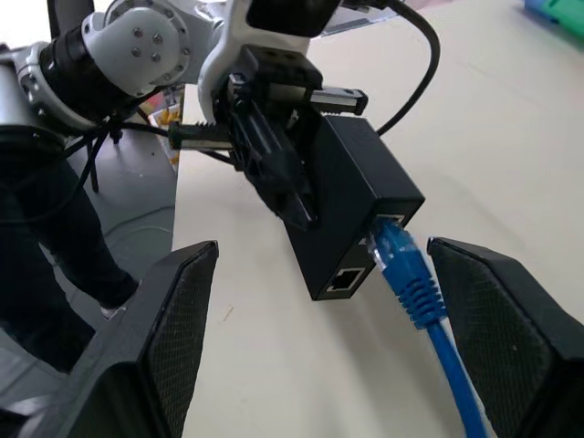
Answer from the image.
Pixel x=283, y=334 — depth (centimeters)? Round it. 22
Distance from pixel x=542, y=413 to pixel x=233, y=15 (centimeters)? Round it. 17
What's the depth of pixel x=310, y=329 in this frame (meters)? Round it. 0.22
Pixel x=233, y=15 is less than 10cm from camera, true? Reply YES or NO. NO
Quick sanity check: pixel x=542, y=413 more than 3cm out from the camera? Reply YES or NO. YES
